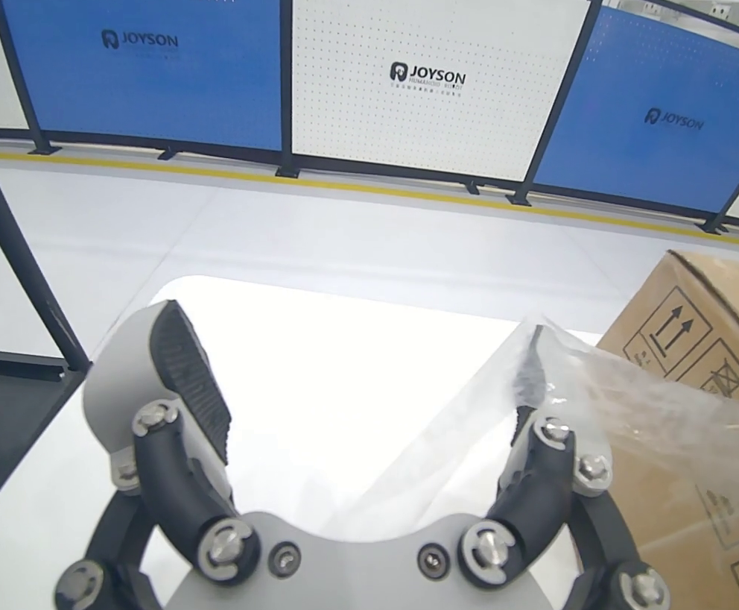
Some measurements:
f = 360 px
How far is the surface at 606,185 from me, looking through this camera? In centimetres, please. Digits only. 226.3
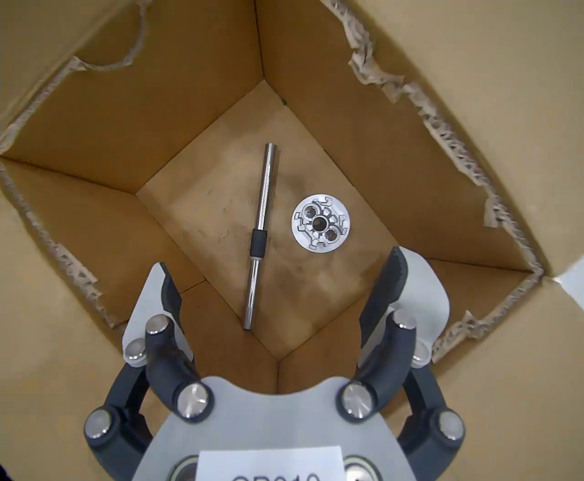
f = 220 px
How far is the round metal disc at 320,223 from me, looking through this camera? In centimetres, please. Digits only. 26.7
